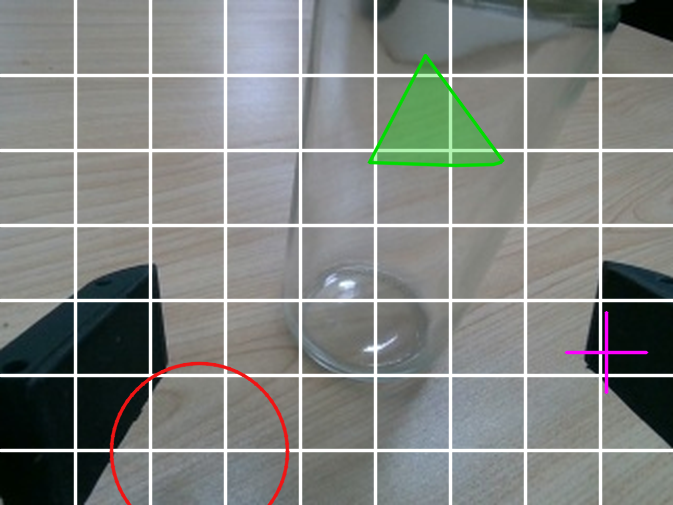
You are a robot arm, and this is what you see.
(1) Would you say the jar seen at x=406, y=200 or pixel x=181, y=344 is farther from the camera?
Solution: pixel x=181, y=344
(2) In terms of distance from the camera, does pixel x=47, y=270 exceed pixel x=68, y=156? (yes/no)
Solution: no
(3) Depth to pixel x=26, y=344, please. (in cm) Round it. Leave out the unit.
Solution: 6
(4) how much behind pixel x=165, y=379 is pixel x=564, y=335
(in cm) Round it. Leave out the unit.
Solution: 4
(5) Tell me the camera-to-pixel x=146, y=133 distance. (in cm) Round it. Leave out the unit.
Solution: 24
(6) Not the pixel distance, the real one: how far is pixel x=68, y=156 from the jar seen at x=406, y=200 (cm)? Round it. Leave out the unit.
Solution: 19
